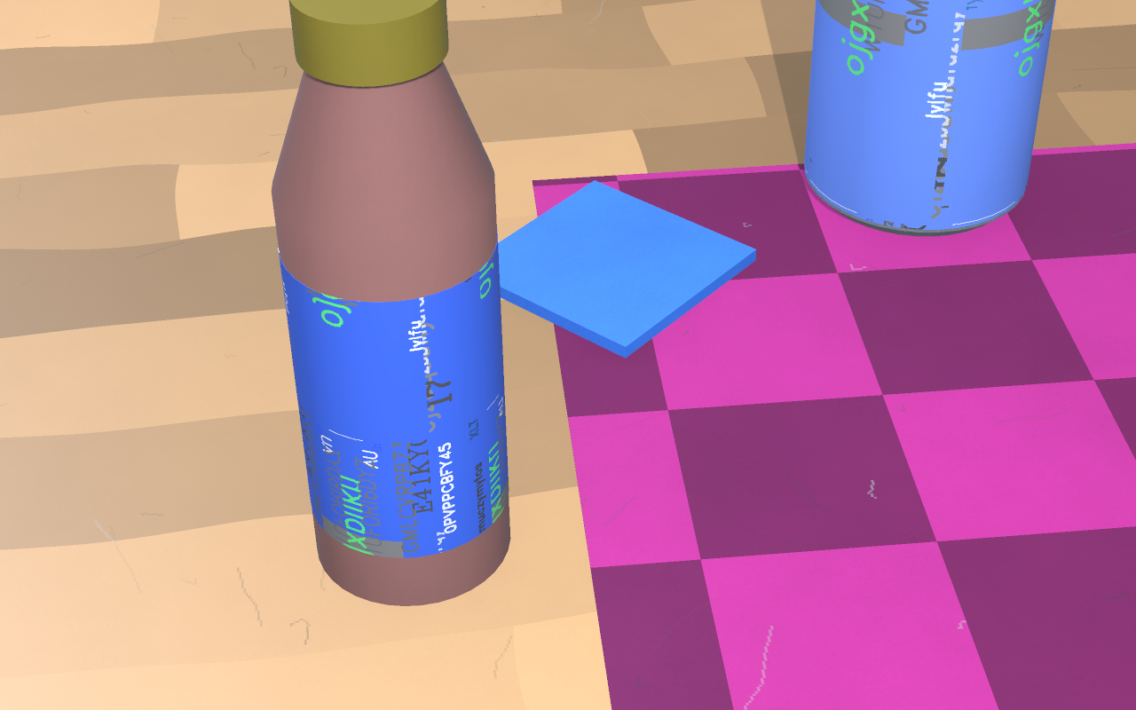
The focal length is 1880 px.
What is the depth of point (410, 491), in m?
0.41
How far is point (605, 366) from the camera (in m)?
0.50
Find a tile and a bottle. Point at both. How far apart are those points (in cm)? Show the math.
Tile: pixel (614, 267), depth ≈ 52.8 cm
Bottle: pixel (393, 304), depth ≈ 37.7 cm
Offset in the image plane ≈ 5.0 cm
Depth offset = 52.8 - 37.7 = 15.1 cm
Straight-line distance = √(offset in the image plane² + depth offset²) = √(5.0² + 15.1²) = 15.9 cm
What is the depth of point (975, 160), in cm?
52.6
